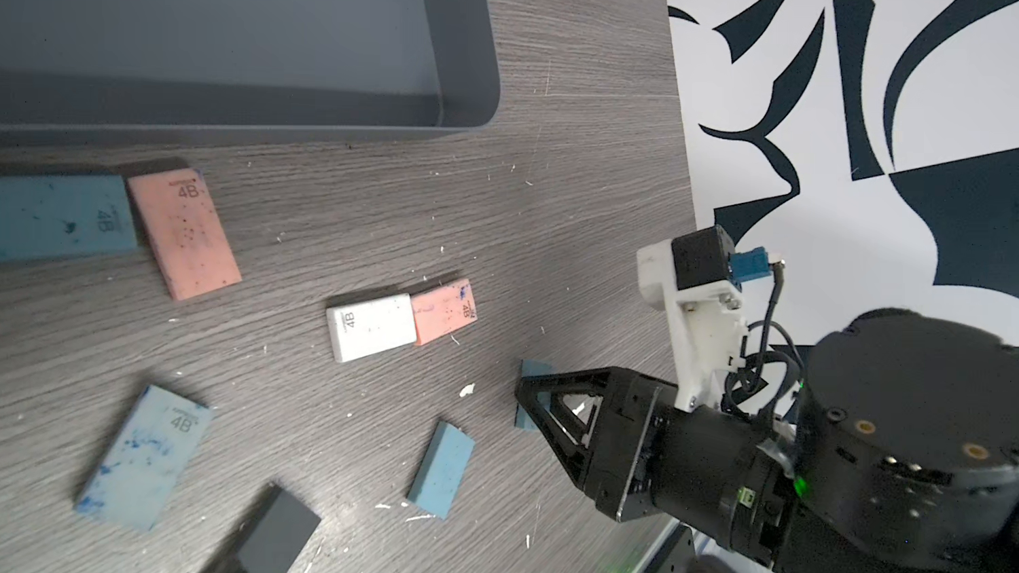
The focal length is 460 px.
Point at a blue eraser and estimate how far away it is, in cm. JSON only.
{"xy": [13, 216], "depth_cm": 14.2}
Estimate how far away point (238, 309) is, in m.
0.20
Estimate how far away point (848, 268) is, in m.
0.49
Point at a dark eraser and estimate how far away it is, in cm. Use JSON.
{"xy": [280, 533], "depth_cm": 19.6}
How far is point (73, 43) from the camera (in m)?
0.16
